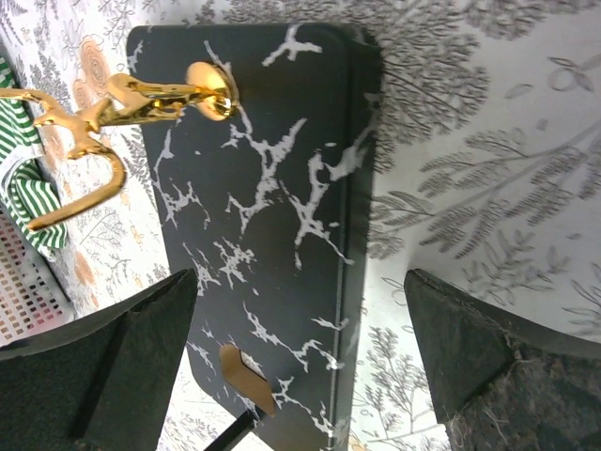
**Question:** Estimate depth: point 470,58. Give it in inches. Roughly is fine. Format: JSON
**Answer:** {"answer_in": 4}

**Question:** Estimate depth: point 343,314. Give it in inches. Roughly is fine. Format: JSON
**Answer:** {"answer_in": 6}

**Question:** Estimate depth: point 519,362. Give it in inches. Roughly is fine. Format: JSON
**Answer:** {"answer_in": 3}

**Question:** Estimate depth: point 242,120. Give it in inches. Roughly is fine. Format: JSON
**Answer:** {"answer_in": 6}

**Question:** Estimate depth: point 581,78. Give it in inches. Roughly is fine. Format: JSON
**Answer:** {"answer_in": 4}

